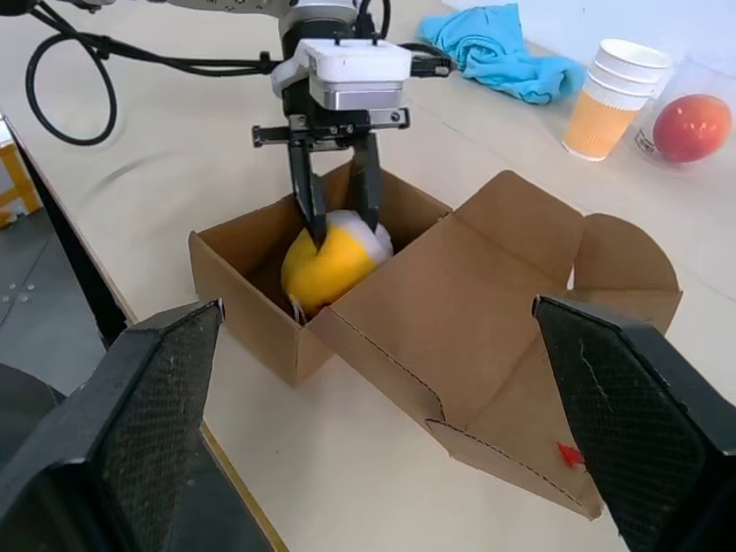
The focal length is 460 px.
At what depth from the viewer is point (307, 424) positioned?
0.259 meters

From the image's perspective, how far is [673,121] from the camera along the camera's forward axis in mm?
503

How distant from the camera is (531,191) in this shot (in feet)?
0.934

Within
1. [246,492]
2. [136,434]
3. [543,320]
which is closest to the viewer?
[136,434]

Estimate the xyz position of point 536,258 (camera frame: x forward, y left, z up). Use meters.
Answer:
(0.302, -0.118, 0.012)

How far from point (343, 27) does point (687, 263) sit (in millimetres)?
374

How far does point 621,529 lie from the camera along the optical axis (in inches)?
2.84

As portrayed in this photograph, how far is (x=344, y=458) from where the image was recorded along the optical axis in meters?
0.249

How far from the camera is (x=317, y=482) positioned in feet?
0.786

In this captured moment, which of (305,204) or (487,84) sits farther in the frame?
(487,84)

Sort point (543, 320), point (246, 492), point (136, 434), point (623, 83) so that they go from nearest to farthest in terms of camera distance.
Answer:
1. point (136, 434)
2. point (543, 320)
3. point (246, 492)
4. point (623, 83)

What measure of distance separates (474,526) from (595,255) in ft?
0.565

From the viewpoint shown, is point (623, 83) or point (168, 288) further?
point (623, 83)

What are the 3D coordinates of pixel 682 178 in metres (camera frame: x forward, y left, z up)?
(0.515, -0.371, 0.112)

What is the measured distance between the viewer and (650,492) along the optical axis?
2.59 inches

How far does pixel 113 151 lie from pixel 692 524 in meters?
0.457

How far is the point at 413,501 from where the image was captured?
0.239m

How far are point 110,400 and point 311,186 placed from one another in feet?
0.713

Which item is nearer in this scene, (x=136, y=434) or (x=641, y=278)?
(x=136, y=434)

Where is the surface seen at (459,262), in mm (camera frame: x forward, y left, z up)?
(284, -62, 8)

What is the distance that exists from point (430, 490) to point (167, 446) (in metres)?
0.206

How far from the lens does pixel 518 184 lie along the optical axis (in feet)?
0.936
